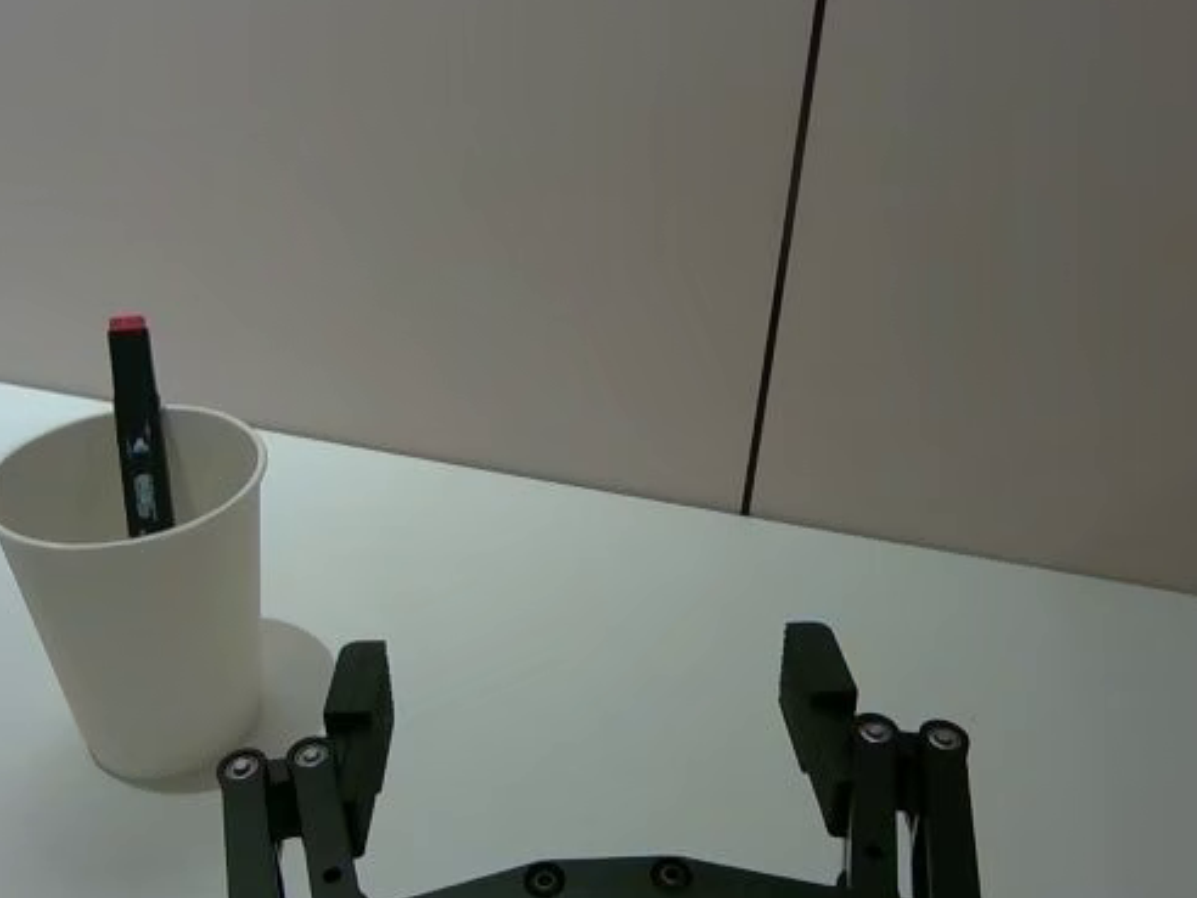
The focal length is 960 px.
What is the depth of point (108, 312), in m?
0.560
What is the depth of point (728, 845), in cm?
33.3
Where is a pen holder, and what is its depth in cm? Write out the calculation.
Location: (135, 612)
Edge pixels: (43, 636), (259, 537)
Apparent size = √((259 - 43)² + (636 - 537)²) = 238 px
Actual size ≈ 7.4 cm
Depth = focal length × actual size / apparent size = 960 × 7.4 / 238 = 29.8 cm
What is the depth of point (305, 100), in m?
0.470
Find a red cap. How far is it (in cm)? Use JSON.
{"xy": [130, 324], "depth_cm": 34.2}
